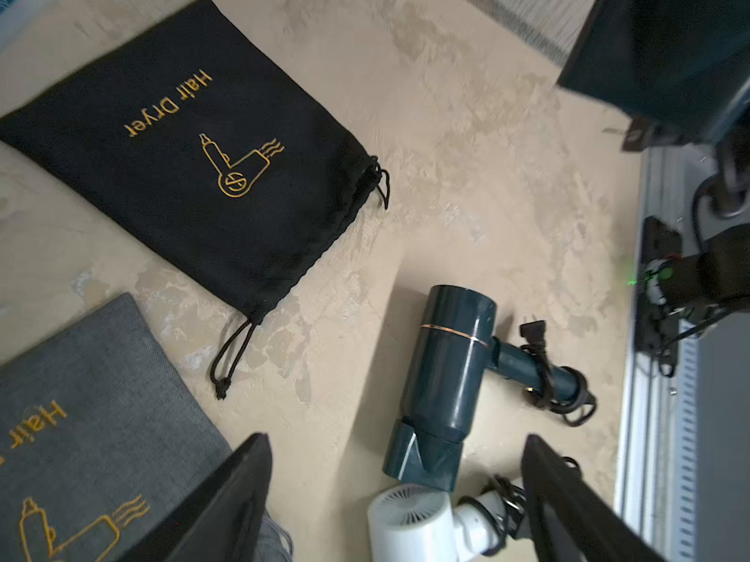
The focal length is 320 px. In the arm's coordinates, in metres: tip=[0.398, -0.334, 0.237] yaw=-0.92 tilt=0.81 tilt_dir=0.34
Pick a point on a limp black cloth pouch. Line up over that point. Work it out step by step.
Limp black cloth pouch: pixel (181, 131)
Going straight down, the gripper lands at: (329, 399)
Offset right in the image ≈ -0.148 m
Offset up in the image ≈ 0.220 m
Image right, in the arm's axes = (cos(yaw), sin(yaw)) = (cos(-0.92), sin(-0.92)) = (0.606, -0.796)
Image up, in the arm's axes = (-sin(yaw), cos(yaw)) = (0.796, 0.606)
Move = offset right * image right + offset up * image up = -0.148 * (0.606, -0.796) + 0.220 * (0.796, 0.606) = (0.085, 0.251) m
Goal = tip + move = (0.398, -0.334) + (0.085, 0.251) = (0.483, -0.083) m
Distance to move = sqrt(0.085^2 + 0.251^2) = 0.265 m
Already lined up (within 0.02 m)? 0.265 >= 0.02, so no
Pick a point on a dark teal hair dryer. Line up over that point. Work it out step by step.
Dark teal hair dryer: pixel (459, 350)
Going straight down, the gripper lands at: (329, 399)
Offset right in the image ≈ 0.098 m
Offset up in the image ≈ 0.038 m
Image right, in the arm's axes = (cos(yaw), sin(yaw)) = (cos(-0.92), sin(-0.92)) = (0.606, -0.796)
Image up, in the arm's axes = (-sin(yaw), cos(yaw)) = (0.796, 0.606)
Move = offset right * image right + offset up * image up = 0.098 * (0.606, -0.796) + 0.038 * (0.796, 0.606) = (0.090, -0.055) m
Goal = tip + move = (0.398, -0.334) + (0.090, -0.055) = (0.488, -0.389) m
Distance to move = sqrt(0.090^2 + (-0.055)^2) = 0.105 m
Already lined up (within 0.02 m)? 0.105 >= 0.02, so no
